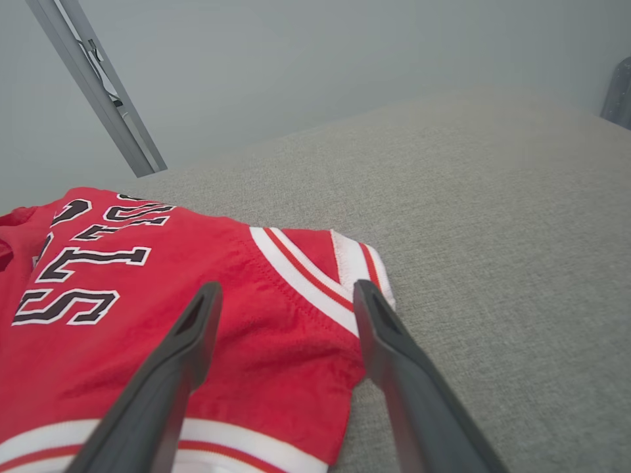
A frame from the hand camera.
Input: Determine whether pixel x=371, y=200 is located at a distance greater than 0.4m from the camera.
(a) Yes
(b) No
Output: b
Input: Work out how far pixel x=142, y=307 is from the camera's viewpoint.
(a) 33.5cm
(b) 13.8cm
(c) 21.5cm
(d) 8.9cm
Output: b
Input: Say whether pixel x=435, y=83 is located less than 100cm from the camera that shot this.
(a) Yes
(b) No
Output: a
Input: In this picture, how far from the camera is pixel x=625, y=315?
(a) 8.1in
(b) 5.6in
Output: b
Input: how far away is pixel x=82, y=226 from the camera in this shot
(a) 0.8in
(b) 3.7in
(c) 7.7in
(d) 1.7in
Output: c
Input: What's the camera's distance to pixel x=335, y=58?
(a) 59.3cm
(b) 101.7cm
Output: a
